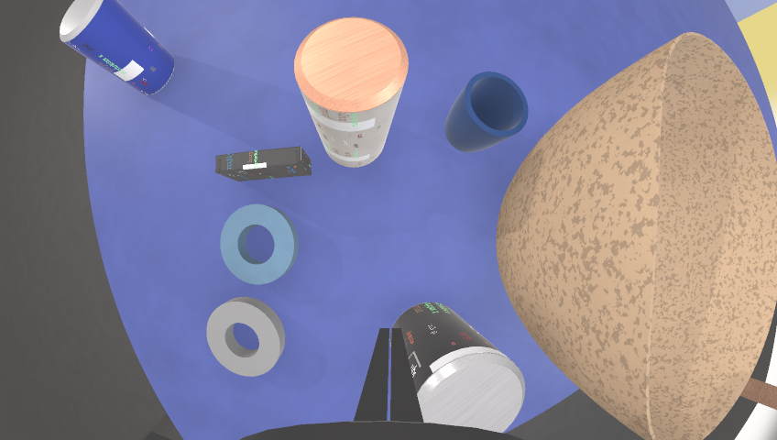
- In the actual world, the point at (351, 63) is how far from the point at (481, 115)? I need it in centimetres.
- 17.0cm
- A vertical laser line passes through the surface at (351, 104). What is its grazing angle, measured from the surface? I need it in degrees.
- 46°
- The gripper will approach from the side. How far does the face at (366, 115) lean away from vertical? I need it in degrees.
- 0°
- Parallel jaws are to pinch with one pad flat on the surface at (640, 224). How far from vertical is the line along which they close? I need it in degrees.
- 90°
